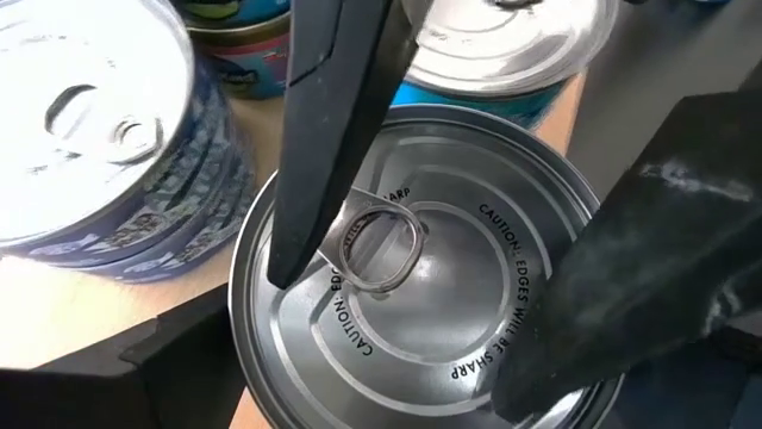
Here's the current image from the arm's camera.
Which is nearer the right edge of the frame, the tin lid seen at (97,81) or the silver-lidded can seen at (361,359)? The silver-lidded can.
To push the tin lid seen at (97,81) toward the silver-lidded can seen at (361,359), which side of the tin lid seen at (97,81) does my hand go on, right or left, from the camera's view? Left.
